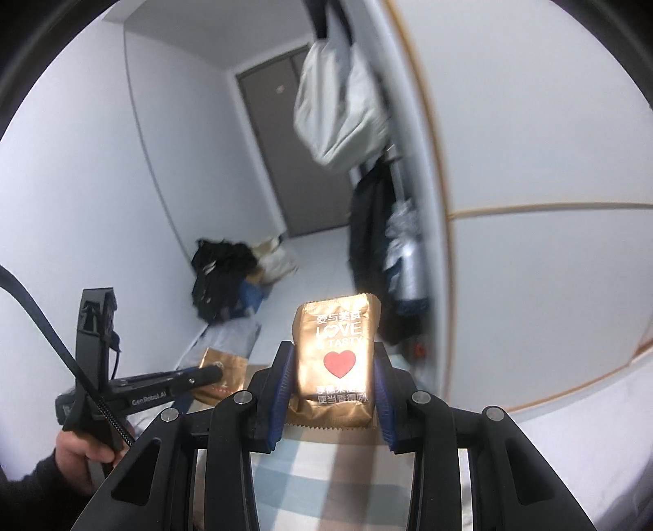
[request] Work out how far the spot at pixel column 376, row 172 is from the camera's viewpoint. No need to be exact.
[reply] roughly 49 cm
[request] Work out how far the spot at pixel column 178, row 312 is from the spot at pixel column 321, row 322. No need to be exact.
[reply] roughly 143 cm
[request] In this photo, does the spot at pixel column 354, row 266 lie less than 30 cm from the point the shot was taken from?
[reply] no
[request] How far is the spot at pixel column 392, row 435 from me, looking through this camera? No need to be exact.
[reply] roughly 7 cm
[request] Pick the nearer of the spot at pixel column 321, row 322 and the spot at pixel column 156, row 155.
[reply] the spot at pixel column 321, row 322
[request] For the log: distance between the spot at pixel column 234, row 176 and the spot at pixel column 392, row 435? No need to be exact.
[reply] roughly 233 cm
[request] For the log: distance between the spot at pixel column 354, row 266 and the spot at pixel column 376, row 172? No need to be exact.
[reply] roughly 22 cm
